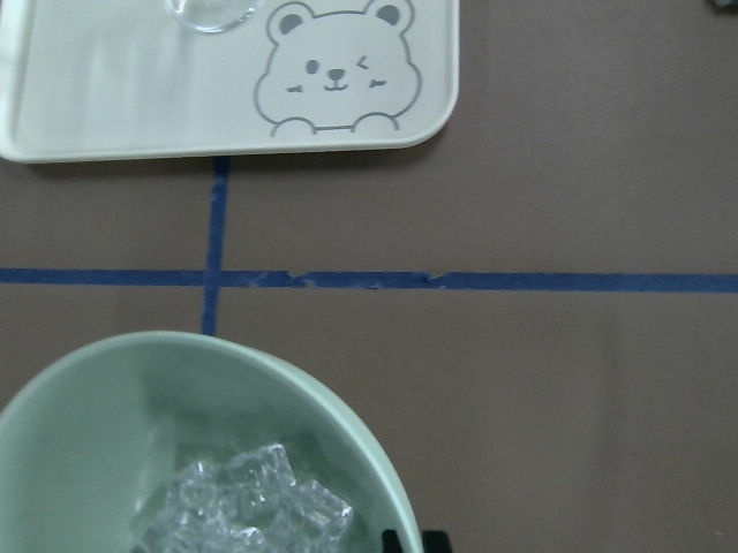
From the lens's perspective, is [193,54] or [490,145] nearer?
[490,145]

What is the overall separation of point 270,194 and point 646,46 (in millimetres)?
235

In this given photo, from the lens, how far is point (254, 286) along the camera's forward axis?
32.1 centimetres

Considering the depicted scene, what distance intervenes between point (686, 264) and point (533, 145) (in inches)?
4.10

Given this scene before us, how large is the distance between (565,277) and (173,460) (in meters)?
0.215

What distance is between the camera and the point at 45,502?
19.0cm

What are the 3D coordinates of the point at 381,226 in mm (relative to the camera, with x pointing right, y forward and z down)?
(6, 314, -29)

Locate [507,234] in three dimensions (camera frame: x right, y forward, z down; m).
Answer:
(0.078, 0.301, -0.023)

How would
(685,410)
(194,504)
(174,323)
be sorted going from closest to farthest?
(194,504) < (685,410) < (174,323)

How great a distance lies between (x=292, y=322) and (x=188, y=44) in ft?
0.651

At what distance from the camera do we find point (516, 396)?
0.946ft

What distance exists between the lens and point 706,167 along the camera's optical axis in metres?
0.289

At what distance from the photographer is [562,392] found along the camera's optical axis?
0.935 ft

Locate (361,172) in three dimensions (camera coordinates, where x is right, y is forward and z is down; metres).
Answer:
(-0.005, 0.320, -0.062)

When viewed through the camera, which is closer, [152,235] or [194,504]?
[194,504]

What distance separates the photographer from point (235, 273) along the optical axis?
324 mm

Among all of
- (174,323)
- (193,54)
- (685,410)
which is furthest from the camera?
(193,54)

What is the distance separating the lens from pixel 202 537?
0.189 m

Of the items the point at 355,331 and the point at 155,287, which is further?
the point at 155,287

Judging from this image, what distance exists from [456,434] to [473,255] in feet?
0.328

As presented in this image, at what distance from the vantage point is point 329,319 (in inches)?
12.24

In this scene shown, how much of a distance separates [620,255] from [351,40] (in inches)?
8.07

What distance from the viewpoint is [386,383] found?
11.83 inches
